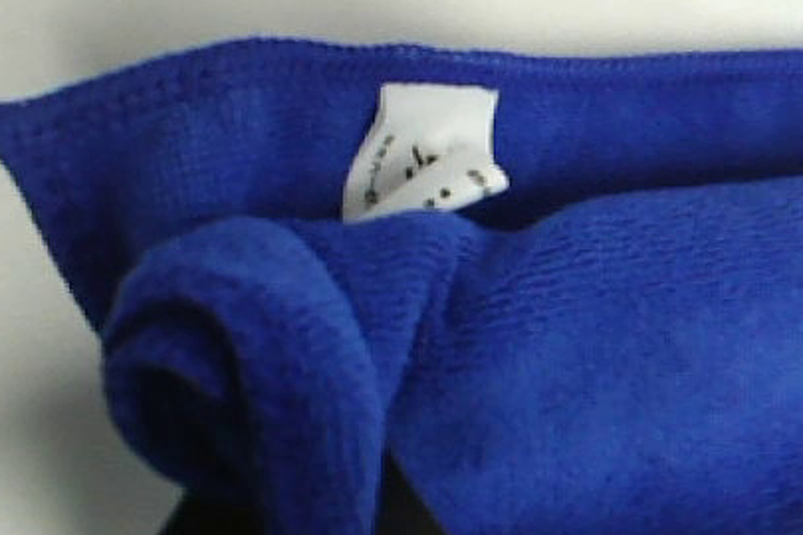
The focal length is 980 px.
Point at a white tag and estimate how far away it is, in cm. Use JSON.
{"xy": [425, 157], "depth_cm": 14.8}
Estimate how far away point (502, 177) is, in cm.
15.0
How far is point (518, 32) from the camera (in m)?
0.170
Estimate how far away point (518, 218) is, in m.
0.157
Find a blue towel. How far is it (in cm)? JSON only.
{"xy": [641, 367], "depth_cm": 14.9}
